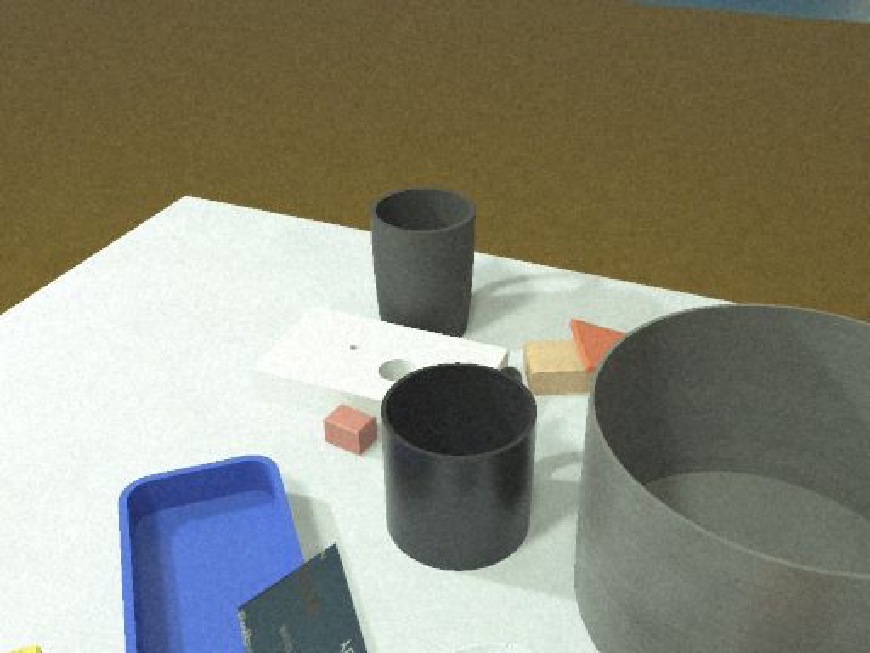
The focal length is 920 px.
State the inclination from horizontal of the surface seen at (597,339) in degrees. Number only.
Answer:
20
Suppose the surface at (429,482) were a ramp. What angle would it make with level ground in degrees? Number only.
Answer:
90
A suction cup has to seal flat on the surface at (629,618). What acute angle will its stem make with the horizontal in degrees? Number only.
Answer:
1
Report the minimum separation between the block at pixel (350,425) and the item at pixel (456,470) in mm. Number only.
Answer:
41
